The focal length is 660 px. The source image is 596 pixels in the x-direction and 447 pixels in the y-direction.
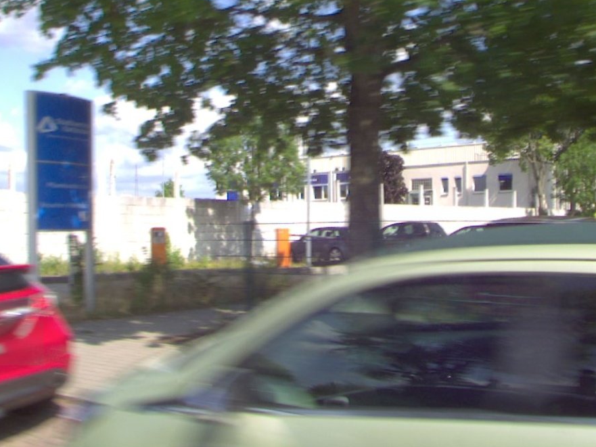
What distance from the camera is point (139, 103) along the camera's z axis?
8804mm

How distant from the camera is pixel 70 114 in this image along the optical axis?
398 inches

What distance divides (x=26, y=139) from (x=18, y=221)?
38.5 ft

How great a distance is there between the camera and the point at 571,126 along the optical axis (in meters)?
10.6

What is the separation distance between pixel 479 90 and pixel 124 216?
701 inches

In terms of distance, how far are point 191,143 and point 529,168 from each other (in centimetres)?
3837

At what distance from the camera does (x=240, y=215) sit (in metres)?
26.8

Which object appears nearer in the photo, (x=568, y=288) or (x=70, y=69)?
(x=568, y=288)

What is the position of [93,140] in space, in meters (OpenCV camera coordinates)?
(-3.21, -1.25, 10.53)

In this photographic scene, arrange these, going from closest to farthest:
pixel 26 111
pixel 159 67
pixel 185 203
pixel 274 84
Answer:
pixel 159 67
pixel 26 111
pixel 274 84
pixel 185 203

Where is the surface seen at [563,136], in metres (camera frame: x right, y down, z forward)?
(3.72, -1.17, 9.23)

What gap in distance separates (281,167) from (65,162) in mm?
13515

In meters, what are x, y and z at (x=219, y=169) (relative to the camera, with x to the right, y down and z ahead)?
(-2.71, -1.81, 23.13)

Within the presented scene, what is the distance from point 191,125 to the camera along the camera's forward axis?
10034mm

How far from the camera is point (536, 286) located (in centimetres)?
181

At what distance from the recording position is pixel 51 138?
990 centimetres

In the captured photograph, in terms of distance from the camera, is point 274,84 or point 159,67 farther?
point 274,84

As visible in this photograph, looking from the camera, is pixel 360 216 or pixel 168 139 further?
pixel 168 139

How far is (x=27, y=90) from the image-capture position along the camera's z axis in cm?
957

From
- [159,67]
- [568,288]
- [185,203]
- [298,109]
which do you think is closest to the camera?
[568,288]

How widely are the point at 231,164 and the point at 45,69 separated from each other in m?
15.3

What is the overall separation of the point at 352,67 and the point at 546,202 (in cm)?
4822

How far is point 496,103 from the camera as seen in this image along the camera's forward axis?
709 centimetres
